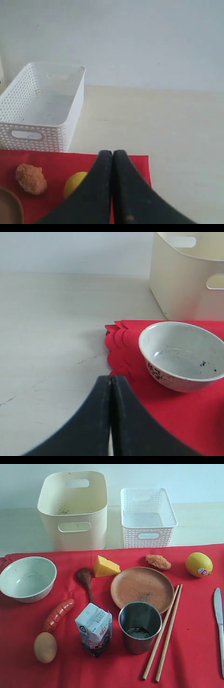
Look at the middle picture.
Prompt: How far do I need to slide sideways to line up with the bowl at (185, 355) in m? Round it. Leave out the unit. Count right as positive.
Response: +0.11

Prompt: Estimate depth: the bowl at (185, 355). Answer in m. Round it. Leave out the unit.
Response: 0.37

